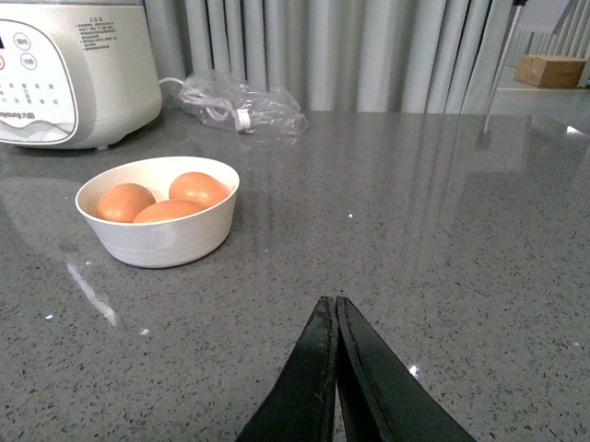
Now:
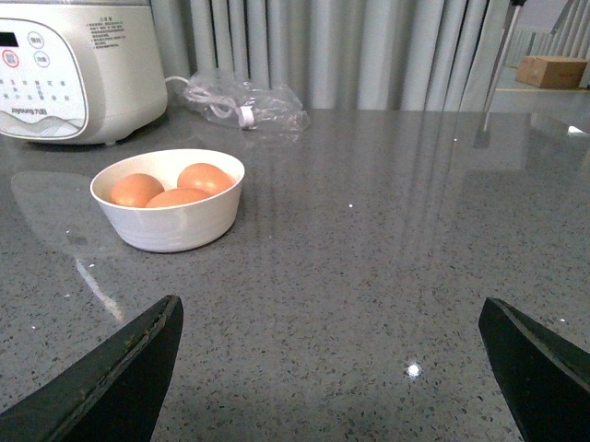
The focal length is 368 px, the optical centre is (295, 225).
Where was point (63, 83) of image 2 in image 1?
[51, 86]
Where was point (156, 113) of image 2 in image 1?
[149, 116]
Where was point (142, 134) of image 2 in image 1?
[135, 138]
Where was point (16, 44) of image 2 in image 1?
[1, 46]
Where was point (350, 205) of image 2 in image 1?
[350, 215]
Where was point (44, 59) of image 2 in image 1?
[31, 61]
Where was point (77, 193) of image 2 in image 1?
[66, 202]
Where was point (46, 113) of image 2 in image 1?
[34, 117]
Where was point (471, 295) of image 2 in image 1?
[479, 315]
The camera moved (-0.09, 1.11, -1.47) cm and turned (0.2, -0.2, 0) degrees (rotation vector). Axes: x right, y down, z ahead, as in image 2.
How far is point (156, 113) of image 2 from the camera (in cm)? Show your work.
Match in image 1: (149, 116)
Lens distortion: small
Without the rotation = (149, 116) rotated by (-0.2, 0.2, 0) degrees = (151, 118)
Parallax in x = 151 - 156 = -5 px, too small to triangulate
Estimated depth: about 54.8 cm
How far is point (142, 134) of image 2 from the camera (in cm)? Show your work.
Match in image 1: (135, 138)
Lens distortion: small
Without the rotation = (135, 138) rotated by (-0.2, 0.2, 0) degrees = (137, 139)
Parallax in x = 137 - 142 = -5 px, too small to triangulate
Estimated depth: about 54.6 cm
